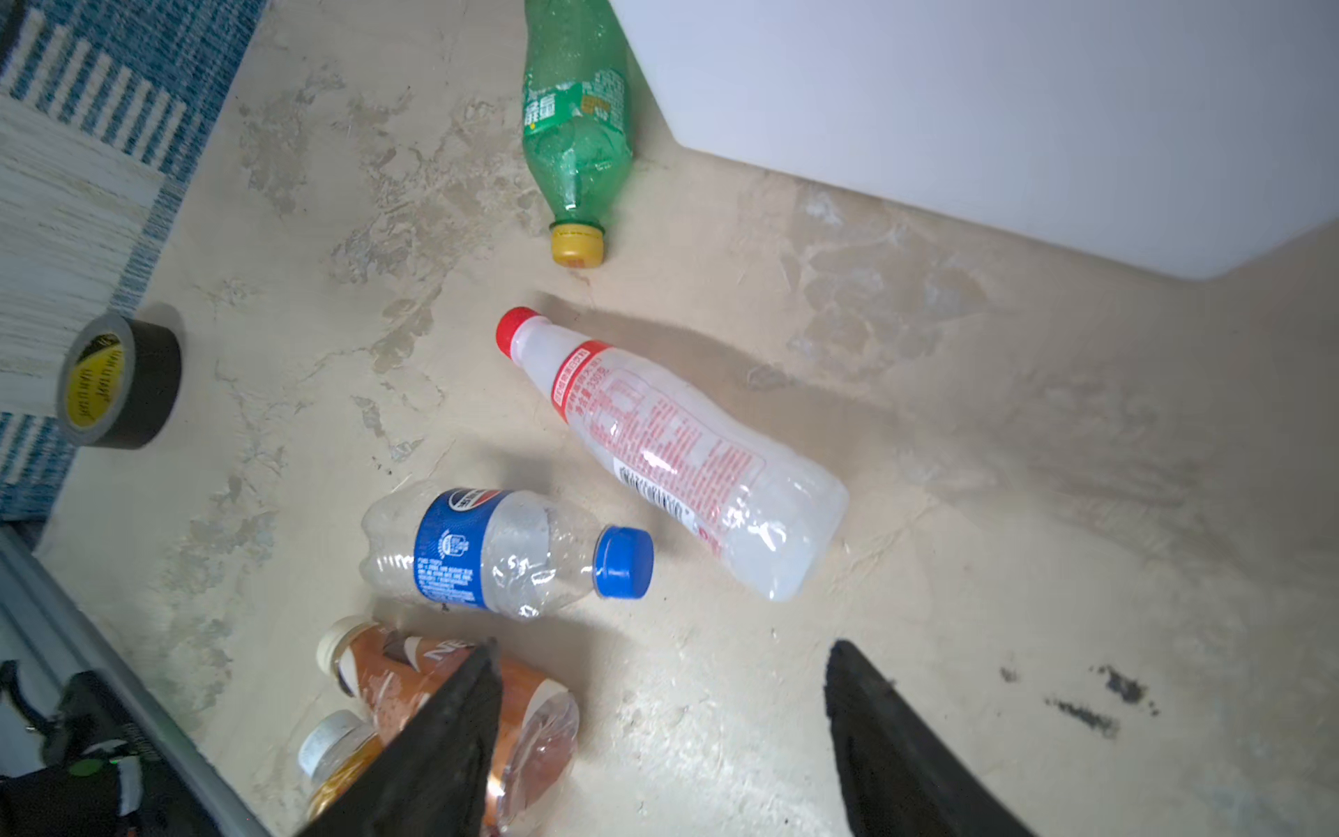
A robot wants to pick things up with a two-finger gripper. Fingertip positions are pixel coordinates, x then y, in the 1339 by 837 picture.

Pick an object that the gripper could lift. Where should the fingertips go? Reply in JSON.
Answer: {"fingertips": [[600, 484], [678, 350]]}

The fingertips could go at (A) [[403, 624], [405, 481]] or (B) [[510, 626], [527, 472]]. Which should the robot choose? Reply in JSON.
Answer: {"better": "B", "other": "off_balance"}

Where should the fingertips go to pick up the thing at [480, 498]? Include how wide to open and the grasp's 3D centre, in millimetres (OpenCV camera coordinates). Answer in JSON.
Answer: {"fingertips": [[506, 631], [518, 469]], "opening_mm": 77, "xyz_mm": [-78, 66, 248]}

